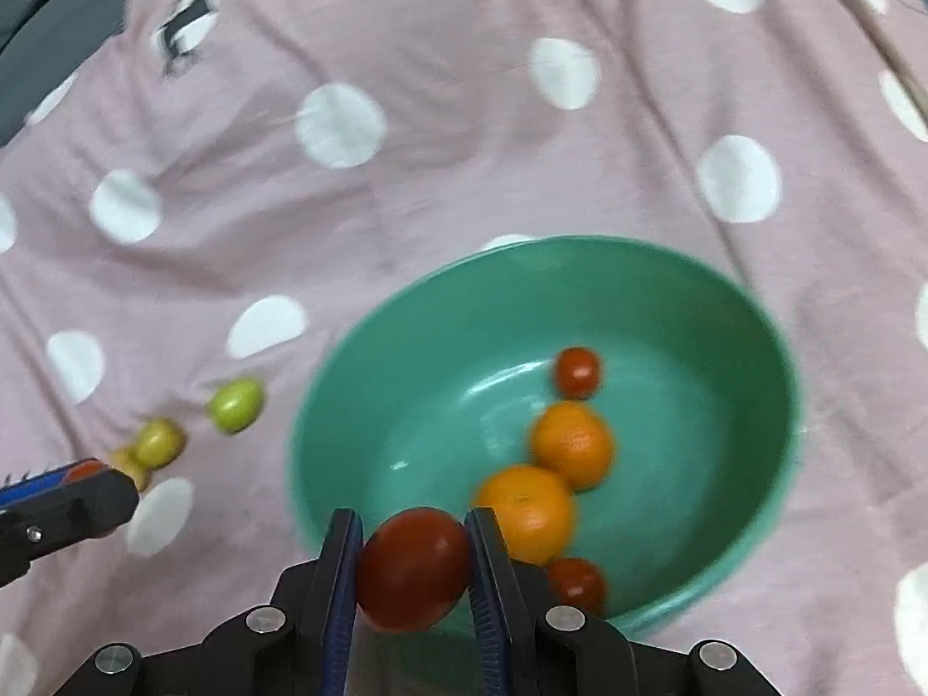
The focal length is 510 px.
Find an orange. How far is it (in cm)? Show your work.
Position in the image: (570, 438)
Edge pixels: (538, 418), (609, 468)
Span in the image = sqrt((609 - 538)**2 + (468 - 418)**2) = 87 px
Real span ~ 3.9 cm
Distance from the camera = focal length * real span / span in the image = 510 * 3.9 / 87 = 22.9 cm
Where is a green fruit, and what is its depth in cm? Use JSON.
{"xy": [238, 401], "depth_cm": 36.1}
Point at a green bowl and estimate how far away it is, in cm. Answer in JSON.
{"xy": [431, 396], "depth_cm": 28.6}
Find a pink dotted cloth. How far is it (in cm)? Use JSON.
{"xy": [602, 37], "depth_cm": 33.9}
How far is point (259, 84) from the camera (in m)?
0.338
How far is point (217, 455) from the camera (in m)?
0.362
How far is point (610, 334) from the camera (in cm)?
26.5
